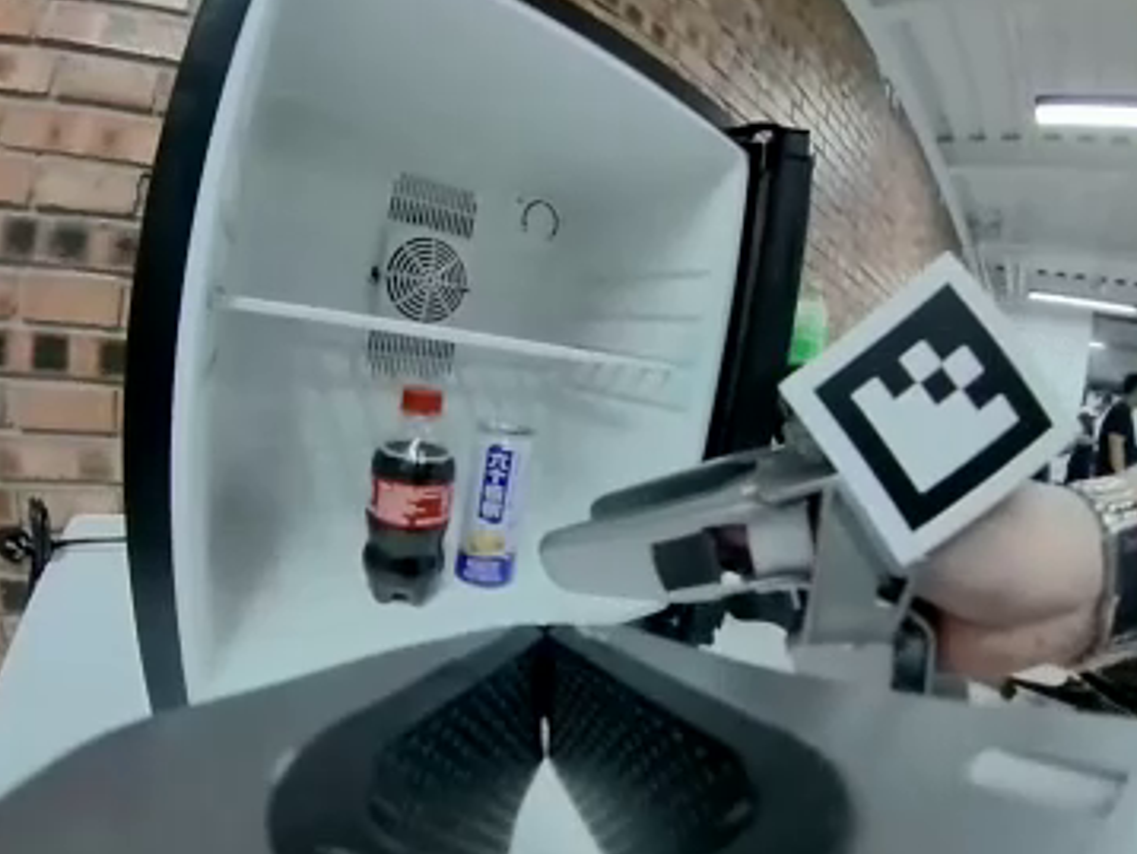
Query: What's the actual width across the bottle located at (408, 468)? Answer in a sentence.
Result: I'd say 5.4 cm.
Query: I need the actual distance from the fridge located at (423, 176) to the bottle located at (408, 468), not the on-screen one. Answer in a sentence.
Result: It's about 28.1 cm.
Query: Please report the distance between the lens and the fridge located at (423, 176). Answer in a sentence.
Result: I'd estimate 42.6 cm.
